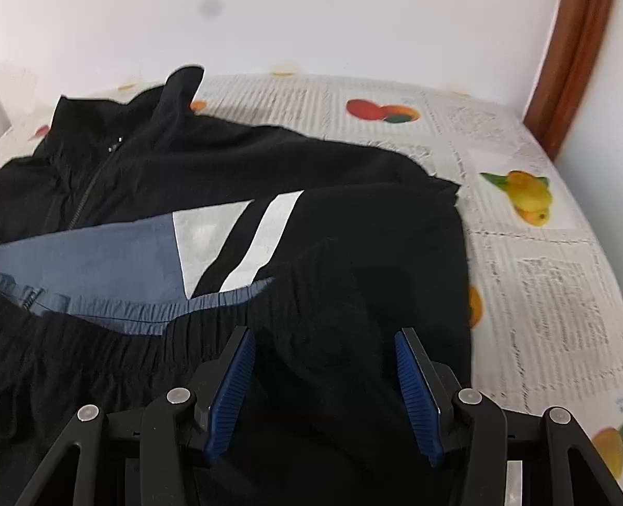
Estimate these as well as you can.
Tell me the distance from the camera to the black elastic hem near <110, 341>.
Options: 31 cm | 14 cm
14 cm
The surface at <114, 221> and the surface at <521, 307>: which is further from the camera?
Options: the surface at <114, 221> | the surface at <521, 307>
the surface at <114, 221>
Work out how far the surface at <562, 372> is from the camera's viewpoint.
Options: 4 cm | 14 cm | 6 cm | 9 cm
14 cm
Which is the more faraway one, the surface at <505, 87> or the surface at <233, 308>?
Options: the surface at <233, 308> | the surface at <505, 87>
the surface at <505, 87>
